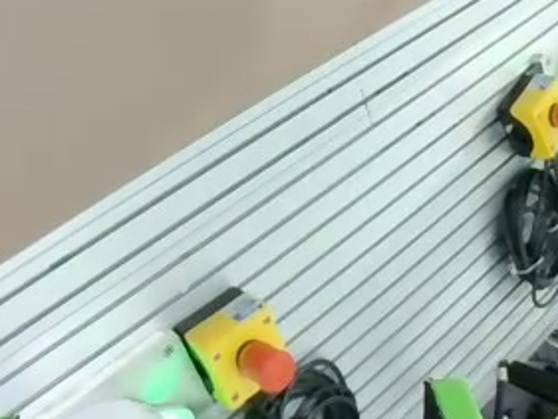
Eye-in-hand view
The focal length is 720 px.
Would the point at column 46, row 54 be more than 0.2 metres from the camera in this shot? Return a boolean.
true
